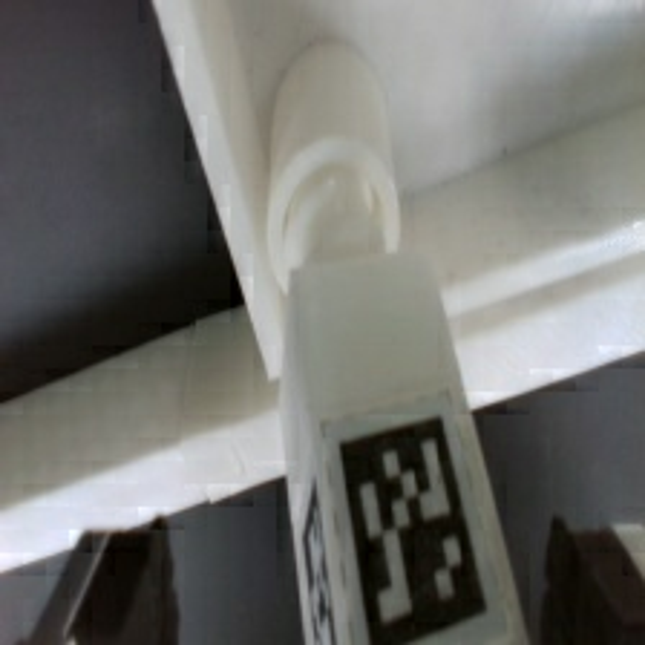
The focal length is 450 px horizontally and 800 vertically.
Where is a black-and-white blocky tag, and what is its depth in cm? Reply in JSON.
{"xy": [418, 568], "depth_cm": 7.6}
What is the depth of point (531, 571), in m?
0.264
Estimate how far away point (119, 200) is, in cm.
14.1
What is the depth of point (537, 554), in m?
0.255
